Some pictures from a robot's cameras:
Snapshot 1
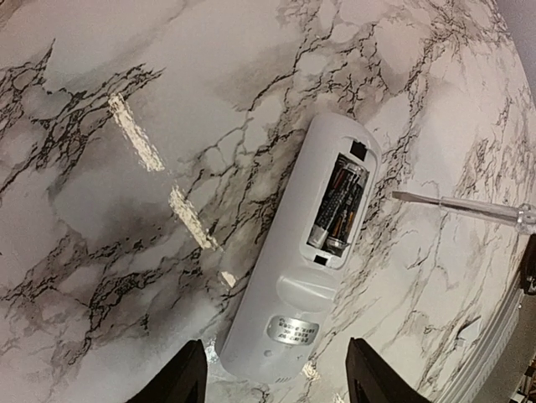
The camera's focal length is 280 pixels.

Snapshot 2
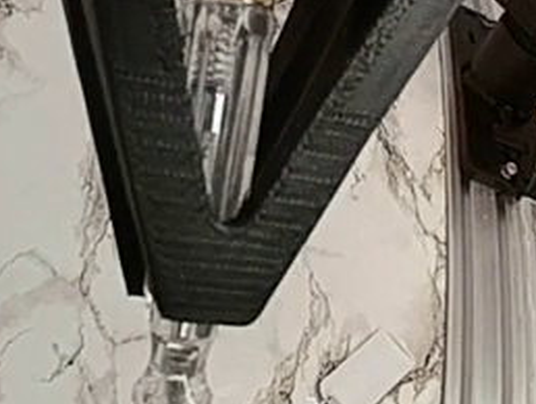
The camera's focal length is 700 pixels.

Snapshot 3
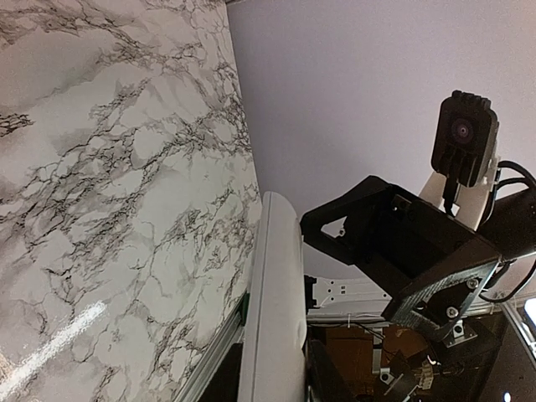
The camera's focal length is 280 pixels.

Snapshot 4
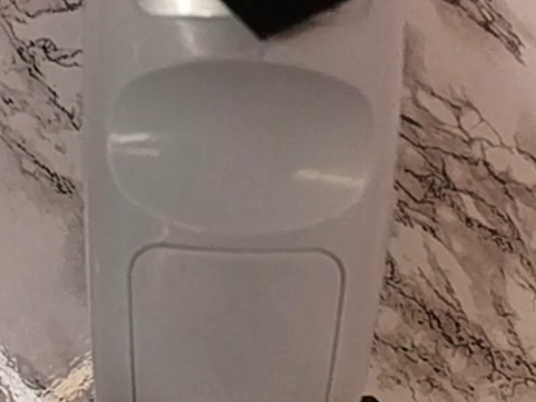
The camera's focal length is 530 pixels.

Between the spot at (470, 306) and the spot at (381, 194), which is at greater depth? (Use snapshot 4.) the spot at (470, 306)
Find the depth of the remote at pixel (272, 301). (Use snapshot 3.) 0.087 metres
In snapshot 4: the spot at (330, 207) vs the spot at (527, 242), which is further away the spot at (527, 242)
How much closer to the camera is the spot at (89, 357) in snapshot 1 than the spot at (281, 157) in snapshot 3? 0.640 metres
